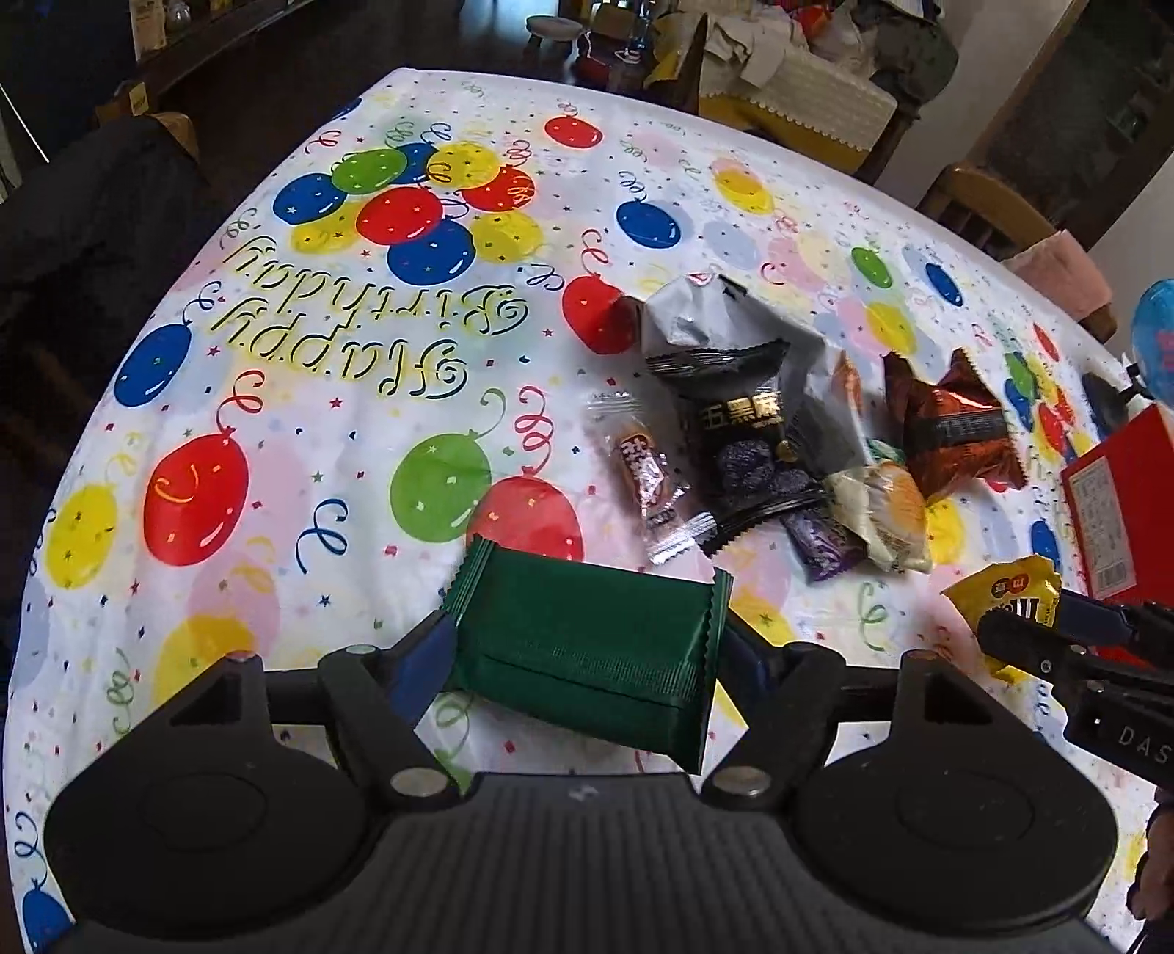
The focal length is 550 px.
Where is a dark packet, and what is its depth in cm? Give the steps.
Pixel: (727, 392)
Opposite edges: (716, 350), (767, 519)
Apparent size = sqrt((767 - 716)^2 + (519 - 350)^2) = 177 px
Actual size ≈ 6.7 cm
Depth = focal length * actual size / apparent size = 550 * 6.7 / 177 = 20.8 cm
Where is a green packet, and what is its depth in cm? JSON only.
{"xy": [609, 654], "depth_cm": 13.4}
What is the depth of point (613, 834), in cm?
5.2
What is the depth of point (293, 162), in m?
0.26
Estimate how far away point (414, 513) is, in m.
0.19
